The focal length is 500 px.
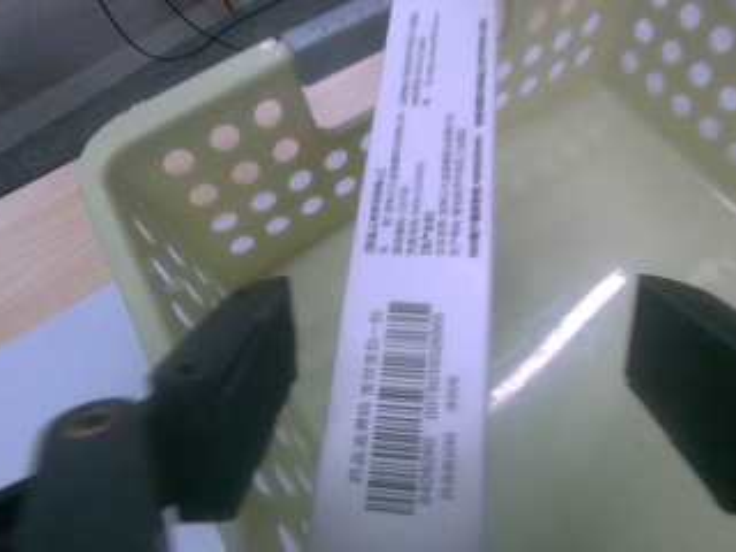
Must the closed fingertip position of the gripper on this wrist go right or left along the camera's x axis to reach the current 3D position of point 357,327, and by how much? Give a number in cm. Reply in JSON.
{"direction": "left", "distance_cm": 2.2}

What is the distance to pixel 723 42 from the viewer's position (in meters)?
0.166

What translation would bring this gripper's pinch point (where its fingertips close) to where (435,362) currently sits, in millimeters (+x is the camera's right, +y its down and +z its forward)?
(-8, 8, -24)

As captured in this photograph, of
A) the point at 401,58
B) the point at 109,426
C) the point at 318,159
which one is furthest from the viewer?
the point at 318,159

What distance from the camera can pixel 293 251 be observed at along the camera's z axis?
20.9cm

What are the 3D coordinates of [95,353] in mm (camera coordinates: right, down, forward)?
(-109, 31, 210)

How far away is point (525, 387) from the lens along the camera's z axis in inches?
6.80

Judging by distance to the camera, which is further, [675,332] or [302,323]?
[302,323]

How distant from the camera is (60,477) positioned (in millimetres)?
55

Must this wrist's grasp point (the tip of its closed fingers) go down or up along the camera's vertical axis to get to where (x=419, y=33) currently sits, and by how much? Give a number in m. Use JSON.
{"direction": "up", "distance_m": 0.069}

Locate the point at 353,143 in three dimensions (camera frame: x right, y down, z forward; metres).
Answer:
(-0.005, -0.049, 0.187)

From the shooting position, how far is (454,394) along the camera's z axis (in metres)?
0.085

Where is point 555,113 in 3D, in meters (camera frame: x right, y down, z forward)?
(0.085, -0.074, 0.220)

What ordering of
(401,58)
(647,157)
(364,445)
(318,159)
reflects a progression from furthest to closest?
(647,157)
(318,159)
(401,58)
(364,445)

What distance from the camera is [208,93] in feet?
0.473

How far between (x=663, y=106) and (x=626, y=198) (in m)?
0.045

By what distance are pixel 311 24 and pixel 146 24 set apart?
4.554 feet

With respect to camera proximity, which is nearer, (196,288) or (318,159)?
(196,288)

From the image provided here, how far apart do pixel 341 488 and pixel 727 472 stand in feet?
0.193

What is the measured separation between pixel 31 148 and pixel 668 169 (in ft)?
4.400

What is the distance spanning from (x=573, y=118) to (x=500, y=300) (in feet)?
0.315

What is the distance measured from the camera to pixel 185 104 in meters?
0.143

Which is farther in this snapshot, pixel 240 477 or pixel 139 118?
pixel 139 118

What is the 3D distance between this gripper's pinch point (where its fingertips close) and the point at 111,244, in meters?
0.083

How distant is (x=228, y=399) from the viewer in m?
0.070

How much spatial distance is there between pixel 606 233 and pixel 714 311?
0.125 meters

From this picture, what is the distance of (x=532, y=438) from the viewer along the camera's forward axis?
0.543 feet
